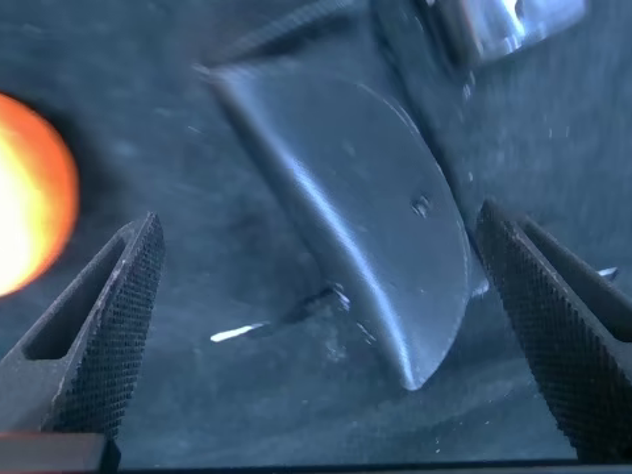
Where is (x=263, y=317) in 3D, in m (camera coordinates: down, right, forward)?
(0.042, -0.027, 0.219)

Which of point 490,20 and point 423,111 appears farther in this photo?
point 423,111

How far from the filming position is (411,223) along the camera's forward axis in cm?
17.7

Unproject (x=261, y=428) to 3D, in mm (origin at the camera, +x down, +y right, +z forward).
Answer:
(113, -32, 248)

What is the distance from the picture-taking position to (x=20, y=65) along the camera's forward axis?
0.15 meters

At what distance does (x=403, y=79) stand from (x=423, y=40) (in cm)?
1.7

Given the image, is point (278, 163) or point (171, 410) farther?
point (171, 410)

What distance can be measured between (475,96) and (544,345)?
5.31 inches

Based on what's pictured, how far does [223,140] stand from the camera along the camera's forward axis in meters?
0.18

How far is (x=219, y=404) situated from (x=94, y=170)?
0.467ft

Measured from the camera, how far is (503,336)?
26.3 centimetres

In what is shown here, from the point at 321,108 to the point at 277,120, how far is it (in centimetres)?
1.7

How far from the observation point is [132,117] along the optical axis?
0.17 metres

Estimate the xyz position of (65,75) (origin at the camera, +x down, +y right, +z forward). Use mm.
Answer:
(-62, -96, 154)

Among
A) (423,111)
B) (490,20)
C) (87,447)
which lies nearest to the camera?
(87,447)

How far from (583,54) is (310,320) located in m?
0.18

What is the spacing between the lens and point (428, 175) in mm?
176

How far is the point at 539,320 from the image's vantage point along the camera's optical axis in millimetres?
98

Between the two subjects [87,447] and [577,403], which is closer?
[87,447]

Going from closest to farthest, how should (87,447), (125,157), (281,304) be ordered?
1. (87,447)
2. (125,157)
3. (281,304)

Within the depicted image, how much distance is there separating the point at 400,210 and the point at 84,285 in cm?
12.0

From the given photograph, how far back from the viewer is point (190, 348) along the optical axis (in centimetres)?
21.5

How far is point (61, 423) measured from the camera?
67 millimetres
